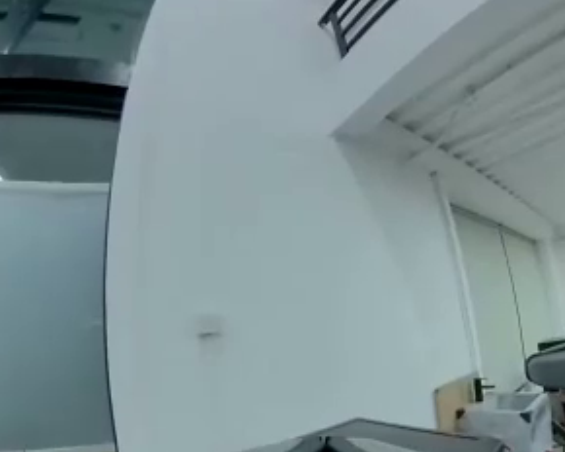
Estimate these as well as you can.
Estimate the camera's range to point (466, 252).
Looks like 265.7 centimetres.
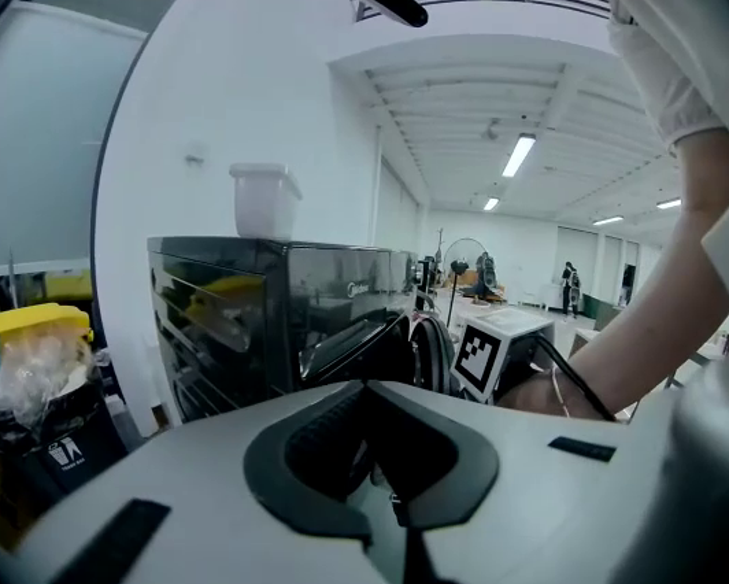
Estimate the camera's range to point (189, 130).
Looks like 57.5 centimetres.
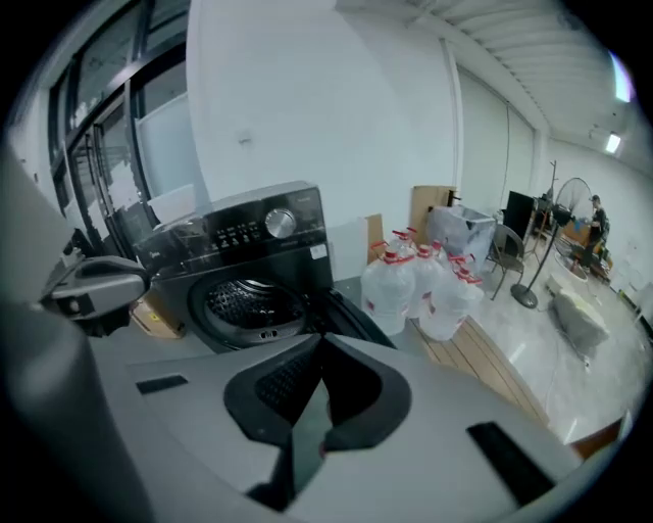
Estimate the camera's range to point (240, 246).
Looks like 33.6 centimetres.
